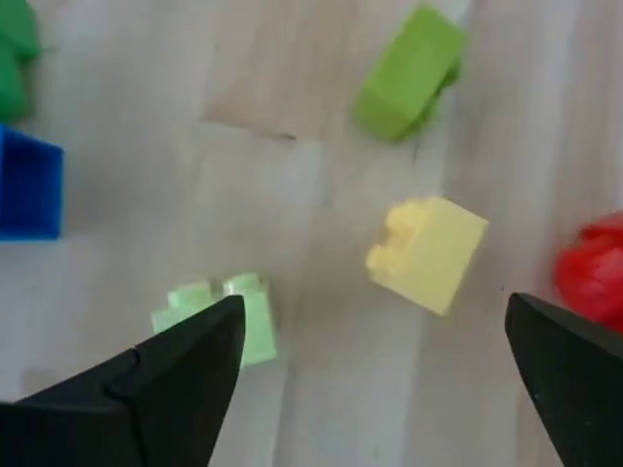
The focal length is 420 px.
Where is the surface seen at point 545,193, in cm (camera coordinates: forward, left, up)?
(15.9, -9.3, 1.6)

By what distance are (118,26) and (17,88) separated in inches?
1.58

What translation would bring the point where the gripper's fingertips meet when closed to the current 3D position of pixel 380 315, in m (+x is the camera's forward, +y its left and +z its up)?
(0.046, -0.008, -0.010)

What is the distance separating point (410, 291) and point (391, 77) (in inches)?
2.54

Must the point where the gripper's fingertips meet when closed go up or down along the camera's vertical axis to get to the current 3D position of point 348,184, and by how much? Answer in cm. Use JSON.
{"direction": "up", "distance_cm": 3.8}

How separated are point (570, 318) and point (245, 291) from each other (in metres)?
0.088

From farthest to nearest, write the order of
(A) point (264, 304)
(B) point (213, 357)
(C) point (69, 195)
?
(C) point (69, 195)
(A) point (264, 304)
(B) point (213, 357)

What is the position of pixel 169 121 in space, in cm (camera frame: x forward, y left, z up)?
(15.2, 5.0, 3.9)

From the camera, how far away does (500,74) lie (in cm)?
15.9

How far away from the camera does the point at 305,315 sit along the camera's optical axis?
153mm

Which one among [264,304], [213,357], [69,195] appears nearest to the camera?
[213,357]

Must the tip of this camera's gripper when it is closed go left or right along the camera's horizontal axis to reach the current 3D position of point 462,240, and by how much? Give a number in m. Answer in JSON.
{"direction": "right", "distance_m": 0.028}

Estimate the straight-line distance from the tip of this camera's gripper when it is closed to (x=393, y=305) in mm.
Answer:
49

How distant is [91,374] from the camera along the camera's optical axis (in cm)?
6.8

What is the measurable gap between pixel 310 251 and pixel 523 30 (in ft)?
0.397

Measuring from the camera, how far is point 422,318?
0.510 feet

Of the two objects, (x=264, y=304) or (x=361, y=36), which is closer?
(x=264, y=304)

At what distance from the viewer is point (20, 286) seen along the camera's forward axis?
14.7 cm

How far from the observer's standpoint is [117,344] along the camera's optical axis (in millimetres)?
149

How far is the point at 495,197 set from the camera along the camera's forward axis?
158 mm

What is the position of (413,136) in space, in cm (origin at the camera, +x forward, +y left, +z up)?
(15.6, -3.8, 3.6)

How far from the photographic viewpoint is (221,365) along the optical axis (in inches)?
3.59

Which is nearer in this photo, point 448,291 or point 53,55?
point 448,291

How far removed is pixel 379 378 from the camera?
0.505 ft

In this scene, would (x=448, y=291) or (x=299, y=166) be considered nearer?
(x=448, y=291)

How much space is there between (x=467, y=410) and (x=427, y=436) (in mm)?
18

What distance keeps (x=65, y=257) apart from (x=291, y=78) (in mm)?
100
